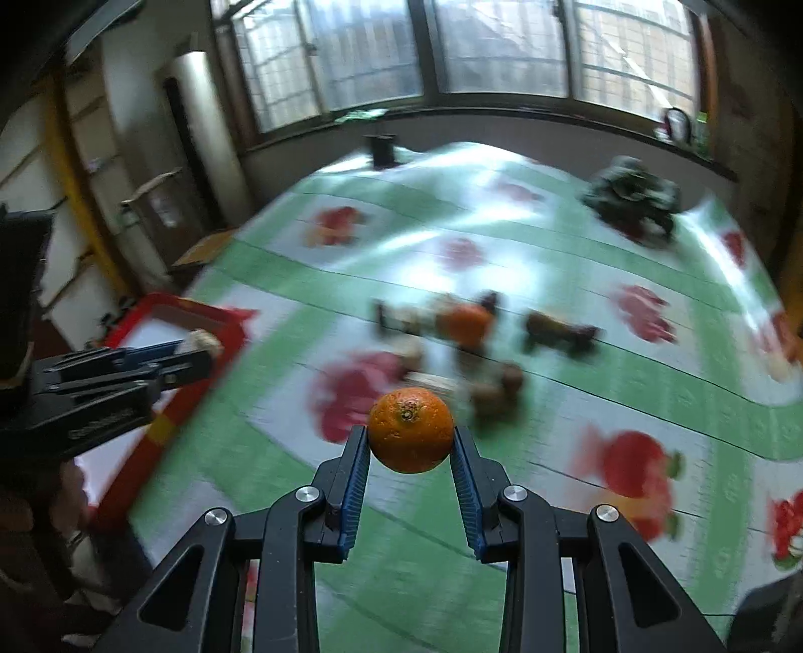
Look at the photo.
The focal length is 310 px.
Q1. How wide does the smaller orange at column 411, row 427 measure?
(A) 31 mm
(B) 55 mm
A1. (A) 31 mm

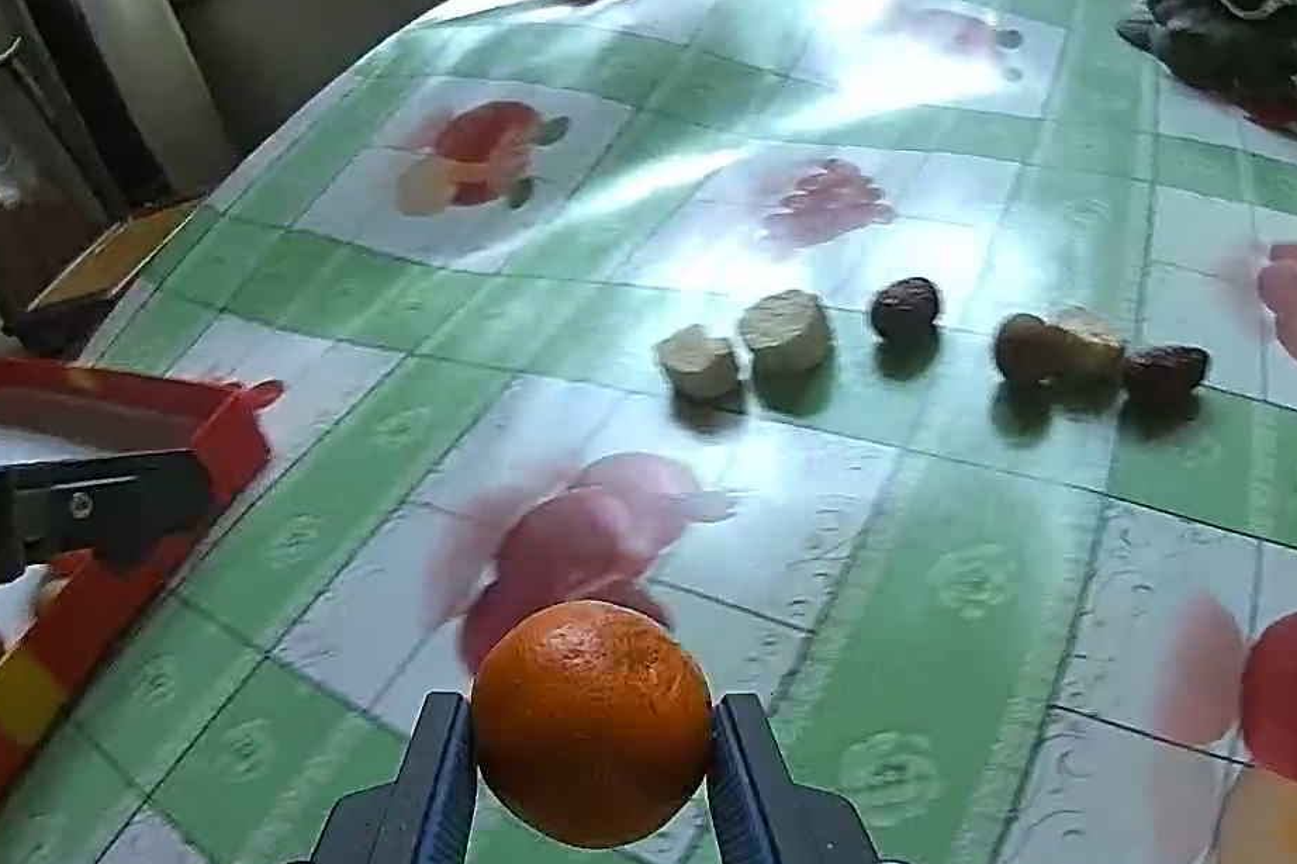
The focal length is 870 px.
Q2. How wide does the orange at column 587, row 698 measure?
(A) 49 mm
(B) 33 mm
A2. (B) 33 mm

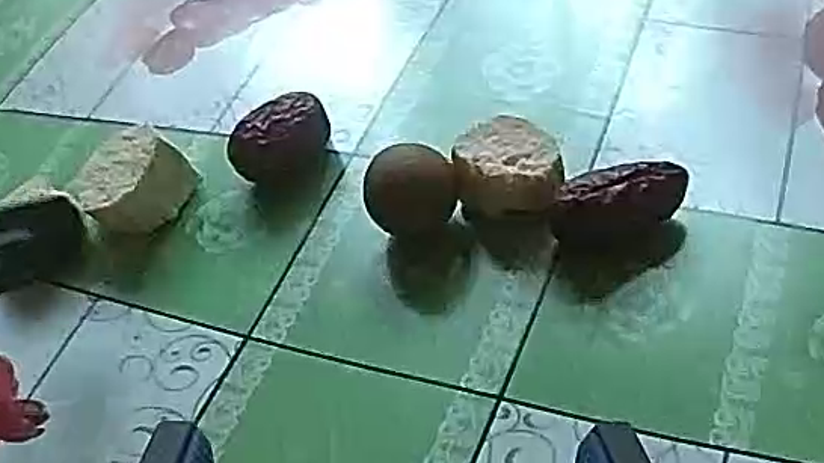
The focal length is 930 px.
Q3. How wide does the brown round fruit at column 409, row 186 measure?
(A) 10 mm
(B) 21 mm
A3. (B) 21 mm

